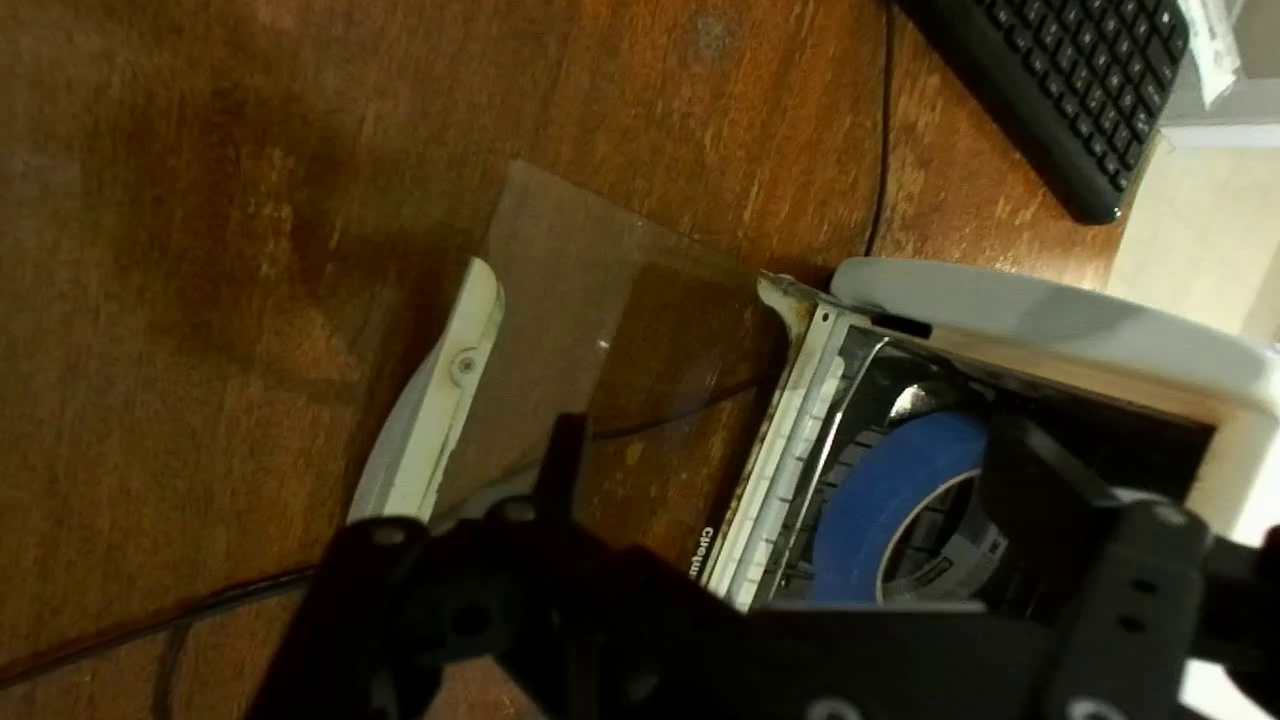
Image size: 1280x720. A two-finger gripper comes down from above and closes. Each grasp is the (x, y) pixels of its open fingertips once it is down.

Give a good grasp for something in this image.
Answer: [[381, 374], [481, 399]]

